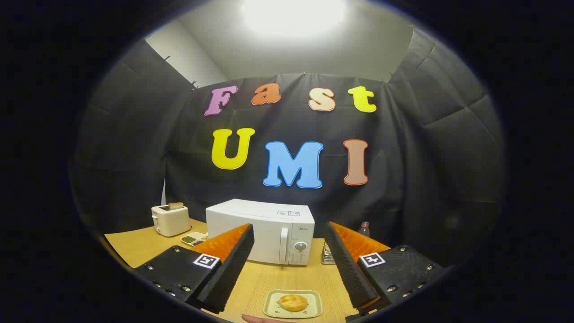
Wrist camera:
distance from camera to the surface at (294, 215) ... 49.2 cm
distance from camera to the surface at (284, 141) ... 83.8 cm
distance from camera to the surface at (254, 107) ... 90.3 cm
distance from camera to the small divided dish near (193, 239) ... 51.1 cm
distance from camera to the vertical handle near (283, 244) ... 41.3 cm
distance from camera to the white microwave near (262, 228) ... 43.0 cm
